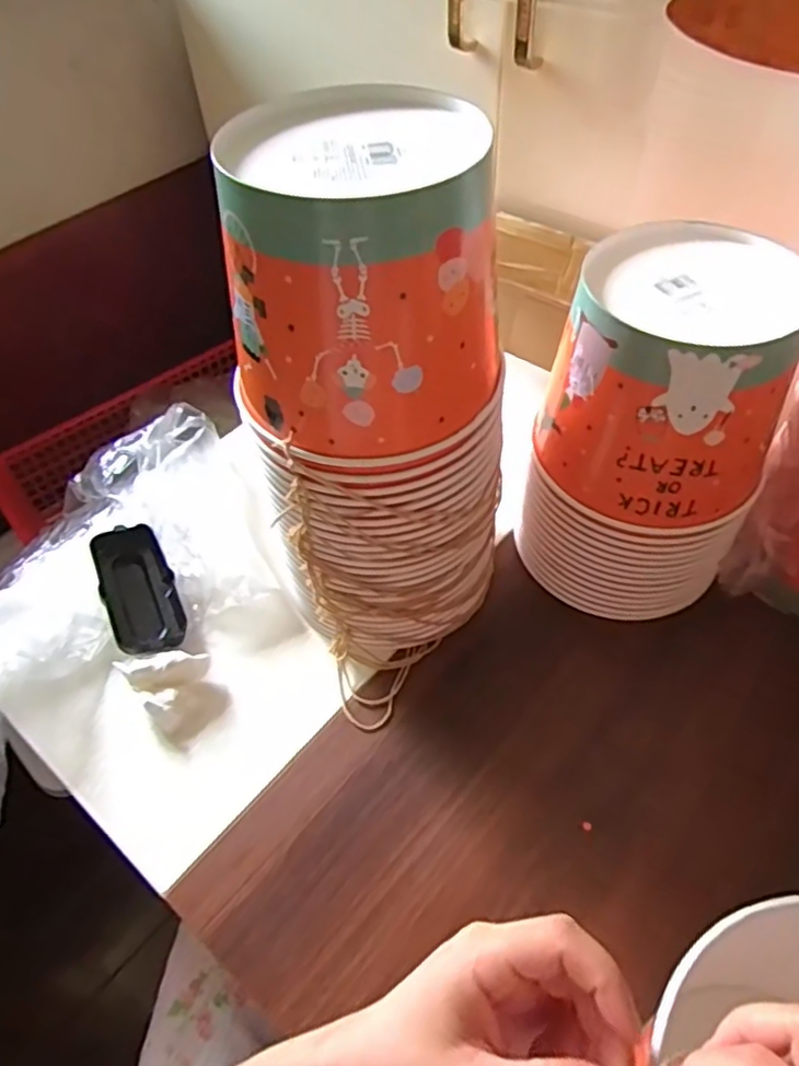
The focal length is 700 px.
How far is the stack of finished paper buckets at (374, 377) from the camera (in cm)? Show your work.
Opposite edges: (353, 86), (374, 668)
True size ~ 37.0 cm
Size in the image = sqrt((374 - 353)**2 + (668 - 86)**2) = 582 px
Distance = focal length * true size / size in the image = 700 * 37.0 / 582 = 44.5 cm
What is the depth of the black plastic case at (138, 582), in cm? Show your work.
Opposite edges: (120, 527), (157, 653)
True size ~ 10.1 cm
Size in the image = sqrt((157 - 120)**2 + (653 - 527)**2) = 131 px
Distance = focal length * true size / size in the image = 700 * 10.1 / 131 = 54.0 cm
